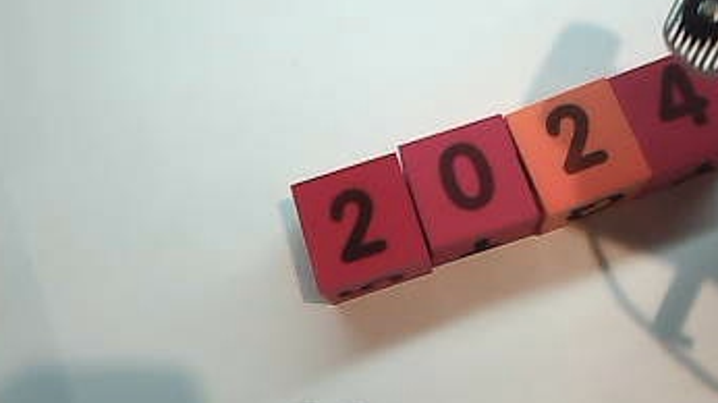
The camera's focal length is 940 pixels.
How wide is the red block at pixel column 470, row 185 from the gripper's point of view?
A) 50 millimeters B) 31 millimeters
A) 50 millimeters
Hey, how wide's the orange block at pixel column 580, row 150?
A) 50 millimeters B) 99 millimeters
A) 50 millimeters
